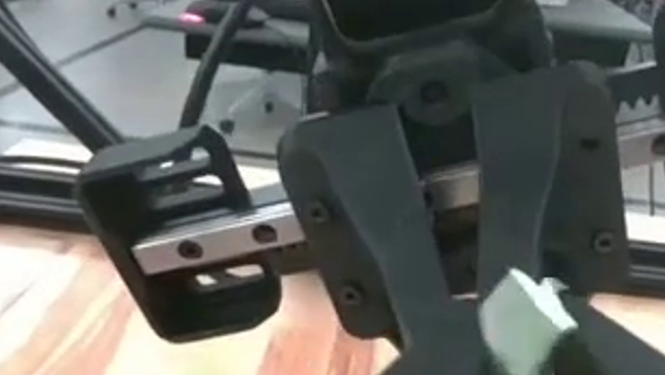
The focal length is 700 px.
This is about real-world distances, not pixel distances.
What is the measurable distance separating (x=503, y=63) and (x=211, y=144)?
0.249 ft

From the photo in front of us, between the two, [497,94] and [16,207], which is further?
[16,207]

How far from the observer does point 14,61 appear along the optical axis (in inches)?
22.26

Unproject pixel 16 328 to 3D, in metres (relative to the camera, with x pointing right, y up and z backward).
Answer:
(-0.201, -0.092, -0.491)

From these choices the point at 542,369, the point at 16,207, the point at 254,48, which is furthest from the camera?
the point at 254,48

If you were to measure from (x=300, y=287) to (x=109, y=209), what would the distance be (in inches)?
14.89

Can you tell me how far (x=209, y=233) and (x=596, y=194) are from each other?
9.5cm

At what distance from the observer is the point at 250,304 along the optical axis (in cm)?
20.4

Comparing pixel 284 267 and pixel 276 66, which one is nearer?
pixel 284 267

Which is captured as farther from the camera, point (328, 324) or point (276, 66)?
point (276, 66)

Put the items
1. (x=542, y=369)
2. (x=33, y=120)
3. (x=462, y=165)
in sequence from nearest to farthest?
(x=542, y=369) < (x=462, y=165) < (x=33, y=120)

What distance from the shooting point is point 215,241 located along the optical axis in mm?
184

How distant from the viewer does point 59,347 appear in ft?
1.554

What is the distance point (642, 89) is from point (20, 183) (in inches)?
23.16

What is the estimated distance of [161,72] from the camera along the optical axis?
368.8 centimetres

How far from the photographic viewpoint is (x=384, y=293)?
162 millimetres

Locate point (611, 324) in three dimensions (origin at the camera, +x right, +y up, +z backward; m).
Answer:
(0.037, -0.018, -0.088)

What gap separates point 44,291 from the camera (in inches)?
20.92

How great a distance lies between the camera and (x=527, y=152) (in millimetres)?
140

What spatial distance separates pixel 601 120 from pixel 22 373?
40.9cm

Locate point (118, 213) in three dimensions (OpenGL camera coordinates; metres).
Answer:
(-0.052, -0.007, -0.186)

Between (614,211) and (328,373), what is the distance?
0.336 metres

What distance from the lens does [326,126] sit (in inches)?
6.20
